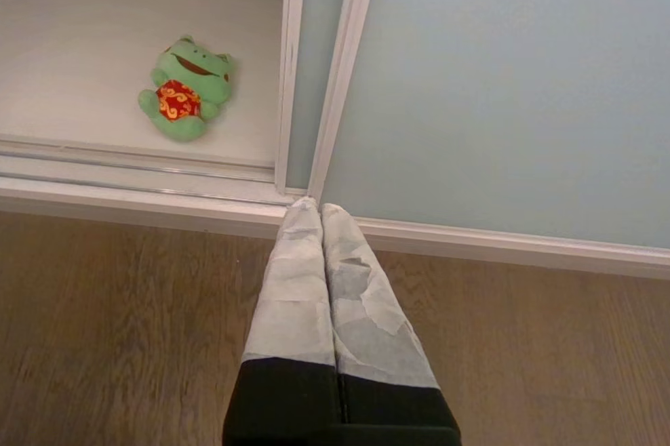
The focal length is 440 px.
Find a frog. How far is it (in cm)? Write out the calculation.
Pixel: (191, 72)
Endpoints: (165, 134), (207, 49)
Size in pixels = sqrt((207 - 165)**2 + (134 - 49)**2) = 95 px
Physical size ~ 16.1 cm
Distance = focal length * physical size / size in pixels = 440 * 16.1 / 95 = 74.6 cm
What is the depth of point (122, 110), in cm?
76.0
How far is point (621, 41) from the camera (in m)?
0.381
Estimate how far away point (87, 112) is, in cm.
75.6
